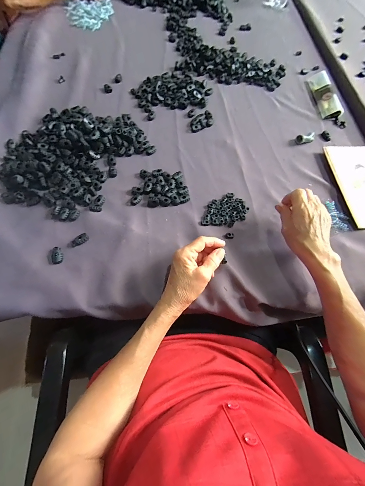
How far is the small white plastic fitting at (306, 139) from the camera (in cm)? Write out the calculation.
Edge pixels: (294, 140), (314, 137)
True size ≈ 4.7 cm
Size in pixels = √((314 − 294)² + (140 − 137)²) = 20 px
Focal length ≈ 220 px
Depth = focal length × true size ÷ size in pixels = 220 × 4.7 ÷ 20 = 51.7 cm
